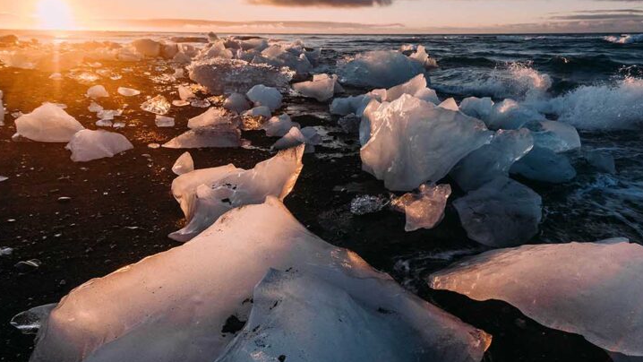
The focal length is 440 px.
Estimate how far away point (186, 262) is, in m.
1.272
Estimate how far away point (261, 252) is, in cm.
132.1
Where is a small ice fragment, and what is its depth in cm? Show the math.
Pixel: (47, 124)
Edge pixels: (15, 124), (84, 127)
Apparent size = √((84 − 15)² + (127 − 124)²) = 69 px
Real size ≈ 41.6 cm
Distance from the camera = focal length × real size ÷ apparent size = 440 × 41.6 ÷ 69 = 265.3 cm
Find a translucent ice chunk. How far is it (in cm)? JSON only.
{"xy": [621, 316], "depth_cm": 117.5}
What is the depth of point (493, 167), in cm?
223.0
